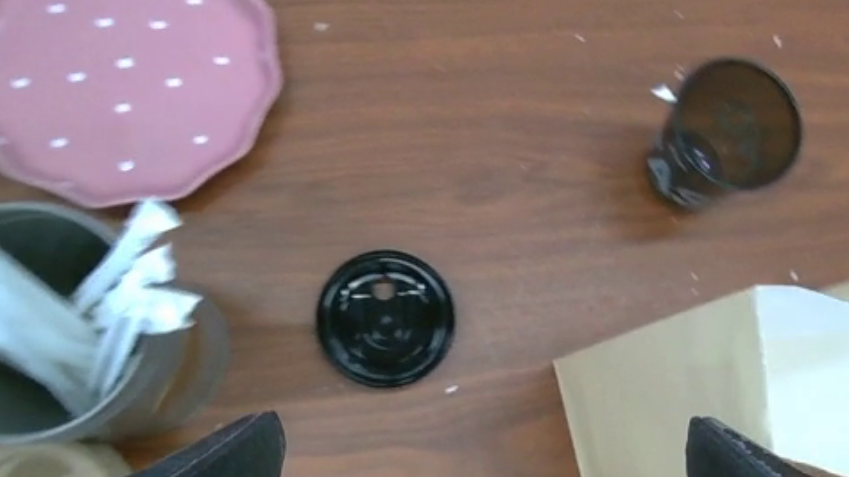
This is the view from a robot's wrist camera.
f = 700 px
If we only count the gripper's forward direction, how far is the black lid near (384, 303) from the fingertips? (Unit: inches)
9.3
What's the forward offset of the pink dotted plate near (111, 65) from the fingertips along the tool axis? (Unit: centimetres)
34.9
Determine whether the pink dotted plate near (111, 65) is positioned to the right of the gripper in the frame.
No.
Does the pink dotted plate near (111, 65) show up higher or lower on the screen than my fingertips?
Higher.
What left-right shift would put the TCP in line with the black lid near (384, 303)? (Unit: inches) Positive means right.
-3.2
